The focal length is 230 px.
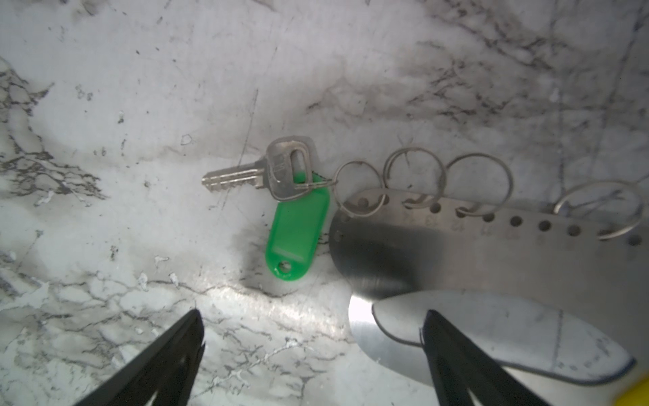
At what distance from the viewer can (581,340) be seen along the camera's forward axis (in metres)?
0.09

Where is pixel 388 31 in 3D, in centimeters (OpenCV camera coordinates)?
(2.9, -6.0, 9.0)

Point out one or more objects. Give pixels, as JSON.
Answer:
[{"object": "keyring", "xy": [508, 192]}]

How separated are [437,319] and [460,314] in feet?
0.08

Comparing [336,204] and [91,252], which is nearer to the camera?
[336,204]

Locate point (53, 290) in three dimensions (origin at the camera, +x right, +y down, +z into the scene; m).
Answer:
(-0.152, 0.052, 0.132)

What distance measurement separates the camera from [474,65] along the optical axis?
0.09m

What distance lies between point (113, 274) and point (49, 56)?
0.11 metres

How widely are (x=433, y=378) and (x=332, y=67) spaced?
0.401ft

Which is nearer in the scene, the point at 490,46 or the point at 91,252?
the point at 490,46

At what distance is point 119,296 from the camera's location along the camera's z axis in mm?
126

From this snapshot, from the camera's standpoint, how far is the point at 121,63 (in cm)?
10.8

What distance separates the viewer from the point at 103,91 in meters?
0.11

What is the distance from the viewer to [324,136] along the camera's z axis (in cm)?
9.9

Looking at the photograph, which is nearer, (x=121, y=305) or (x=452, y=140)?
(x=452, y=140)

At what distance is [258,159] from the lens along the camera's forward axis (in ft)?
0.34

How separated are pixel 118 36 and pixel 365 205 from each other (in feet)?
0.45

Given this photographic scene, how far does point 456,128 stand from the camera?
9.1 centimetres
